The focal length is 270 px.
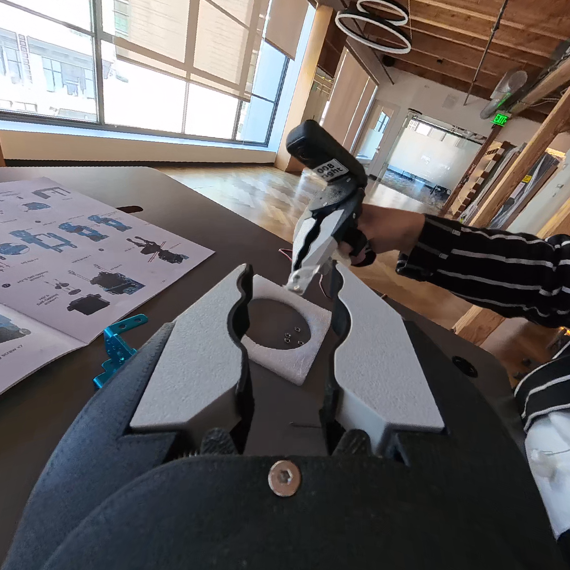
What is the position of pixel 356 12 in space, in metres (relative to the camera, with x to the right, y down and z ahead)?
(0.652, -2.462, 2.479)

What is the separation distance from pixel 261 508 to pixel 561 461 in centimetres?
32.3

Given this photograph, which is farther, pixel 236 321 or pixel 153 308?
pixel 153 308

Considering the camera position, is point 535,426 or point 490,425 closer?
point 490,425

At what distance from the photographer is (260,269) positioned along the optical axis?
0.40 meters

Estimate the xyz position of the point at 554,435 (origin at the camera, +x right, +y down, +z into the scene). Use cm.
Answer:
(25.5, 14.3, 24.7)

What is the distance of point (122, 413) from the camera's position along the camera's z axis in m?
0.07

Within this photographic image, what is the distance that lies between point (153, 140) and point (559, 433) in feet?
13.98

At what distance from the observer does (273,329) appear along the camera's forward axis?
30.1 cm

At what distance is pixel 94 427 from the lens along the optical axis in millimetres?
63

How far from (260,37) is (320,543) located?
5.88 meters

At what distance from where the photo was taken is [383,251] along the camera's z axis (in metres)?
0.36

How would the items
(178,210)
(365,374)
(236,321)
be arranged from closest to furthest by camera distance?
1. (365,374)
2. (236,321)
3. (178,210)

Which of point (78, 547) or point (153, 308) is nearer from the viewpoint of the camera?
point (78, 547)

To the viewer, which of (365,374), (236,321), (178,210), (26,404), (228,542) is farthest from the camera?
(178,210)

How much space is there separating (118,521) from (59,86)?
13.308ft

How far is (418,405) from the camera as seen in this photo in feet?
0.21

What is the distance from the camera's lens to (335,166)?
0.33m

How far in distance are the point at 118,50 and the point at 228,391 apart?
169.96 inches

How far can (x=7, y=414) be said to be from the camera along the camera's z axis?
0.558 feet

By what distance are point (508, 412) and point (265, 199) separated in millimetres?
4077

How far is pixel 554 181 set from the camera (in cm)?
469.6

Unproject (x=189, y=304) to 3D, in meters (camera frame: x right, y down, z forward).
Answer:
(-0.104, 0.021, 0.296)
